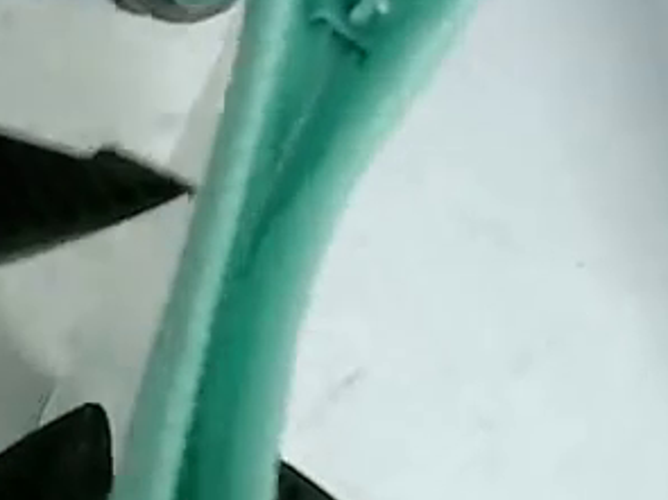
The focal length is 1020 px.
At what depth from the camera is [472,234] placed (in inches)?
13.87

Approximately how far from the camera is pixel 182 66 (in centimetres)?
30.9

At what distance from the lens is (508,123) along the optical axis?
1.186ft

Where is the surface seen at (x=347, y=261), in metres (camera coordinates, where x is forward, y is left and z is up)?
(0.331, -0.004, -0.004)

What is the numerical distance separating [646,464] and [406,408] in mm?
101

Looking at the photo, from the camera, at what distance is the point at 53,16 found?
0.292 meters

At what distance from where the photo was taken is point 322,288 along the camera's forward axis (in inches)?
12.82

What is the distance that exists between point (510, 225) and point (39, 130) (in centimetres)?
16.2

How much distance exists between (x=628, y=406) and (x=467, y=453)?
68 mm

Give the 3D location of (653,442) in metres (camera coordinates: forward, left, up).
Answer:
(0.381, -0.114, -0.070)

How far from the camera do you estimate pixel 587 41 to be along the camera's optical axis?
0.378 metres

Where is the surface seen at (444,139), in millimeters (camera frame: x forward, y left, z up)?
(350, -36, 36)

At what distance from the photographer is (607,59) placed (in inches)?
15.03

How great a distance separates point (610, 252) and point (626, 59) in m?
0.069

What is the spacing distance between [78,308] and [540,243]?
0.164m

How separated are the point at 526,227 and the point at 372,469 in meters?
0.100

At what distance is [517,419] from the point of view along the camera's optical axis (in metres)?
0.356

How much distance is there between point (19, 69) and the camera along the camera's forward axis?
287 millimetres
